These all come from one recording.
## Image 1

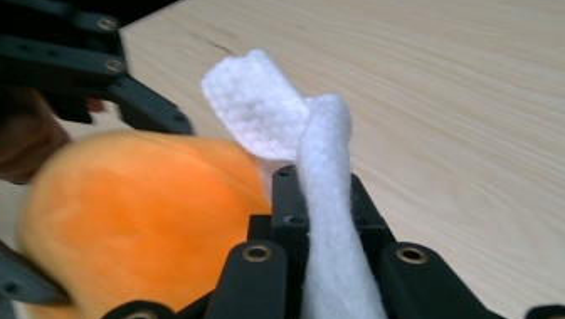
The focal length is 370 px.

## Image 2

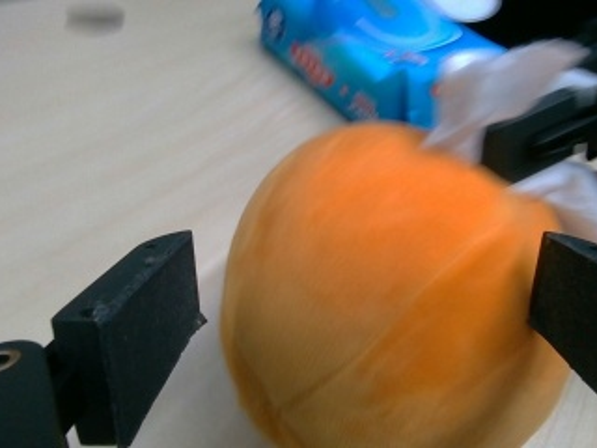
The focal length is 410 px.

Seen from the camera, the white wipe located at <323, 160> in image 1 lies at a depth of 3 inches.
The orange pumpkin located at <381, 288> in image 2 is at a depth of 4 inches.
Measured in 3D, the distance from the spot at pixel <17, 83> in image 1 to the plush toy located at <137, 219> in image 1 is 4 inches.
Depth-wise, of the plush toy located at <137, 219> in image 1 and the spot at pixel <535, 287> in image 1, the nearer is the plush toy located at <137, 219> in image 1.
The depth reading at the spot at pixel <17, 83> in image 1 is 6 inches.
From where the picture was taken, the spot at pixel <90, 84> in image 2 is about 12 inches away.
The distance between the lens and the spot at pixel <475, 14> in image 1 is 14 inches.
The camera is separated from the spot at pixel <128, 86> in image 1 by 6 inches.
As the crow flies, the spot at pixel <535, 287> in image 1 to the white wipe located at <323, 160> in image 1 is 6 inches.
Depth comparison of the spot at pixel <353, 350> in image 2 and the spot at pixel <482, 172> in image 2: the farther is the spot at pixel <482, 172> in image 2.
